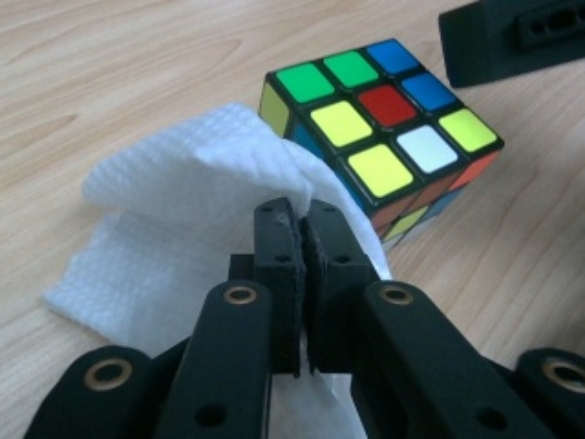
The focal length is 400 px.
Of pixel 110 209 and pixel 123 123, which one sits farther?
pixel 123 123

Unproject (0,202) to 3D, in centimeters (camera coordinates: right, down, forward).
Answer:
(-11.0, -0.7, 14.0)

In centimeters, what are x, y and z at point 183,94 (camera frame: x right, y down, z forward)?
(-5.3, -6.1, 18.8)

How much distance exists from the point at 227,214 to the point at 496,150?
85 mm

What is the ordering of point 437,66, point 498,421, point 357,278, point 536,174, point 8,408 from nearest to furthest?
point 498,421 → point 357,278 → point 8,408 → point 536,174 → point 437,66

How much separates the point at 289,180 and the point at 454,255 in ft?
0.365

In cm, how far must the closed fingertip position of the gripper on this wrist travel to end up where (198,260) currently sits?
2.7

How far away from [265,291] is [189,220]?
0.045 m

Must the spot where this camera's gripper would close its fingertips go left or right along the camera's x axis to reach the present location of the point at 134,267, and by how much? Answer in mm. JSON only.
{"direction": "left", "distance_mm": 43}

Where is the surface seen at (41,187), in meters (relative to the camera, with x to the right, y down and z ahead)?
(-0.098, -0.013, 0.147)

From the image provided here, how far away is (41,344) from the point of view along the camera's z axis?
0.119 meters

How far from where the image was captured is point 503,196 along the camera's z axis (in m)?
0.197

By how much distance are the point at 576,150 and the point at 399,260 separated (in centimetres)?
13.6

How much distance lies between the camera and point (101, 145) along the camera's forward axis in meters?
0.163

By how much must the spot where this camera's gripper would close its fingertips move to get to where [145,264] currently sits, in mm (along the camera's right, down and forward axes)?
(-39, 18, 8)

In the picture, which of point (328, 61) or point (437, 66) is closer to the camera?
point (328, 61)

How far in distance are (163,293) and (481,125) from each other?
0.110m

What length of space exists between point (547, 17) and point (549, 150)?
133mm

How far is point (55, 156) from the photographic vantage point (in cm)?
15.5

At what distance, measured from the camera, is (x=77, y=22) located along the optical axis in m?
0.198

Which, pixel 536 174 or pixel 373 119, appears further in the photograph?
pixel 536 174

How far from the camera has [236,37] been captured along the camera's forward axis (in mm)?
218

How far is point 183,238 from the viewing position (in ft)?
0.360

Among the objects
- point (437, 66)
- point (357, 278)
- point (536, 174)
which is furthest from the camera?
point (437, 66)

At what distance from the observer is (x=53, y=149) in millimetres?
157

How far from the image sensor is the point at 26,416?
0.358ft

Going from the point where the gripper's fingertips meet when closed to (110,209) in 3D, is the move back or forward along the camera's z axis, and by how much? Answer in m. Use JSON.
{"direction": "forward", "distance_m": 0.040}
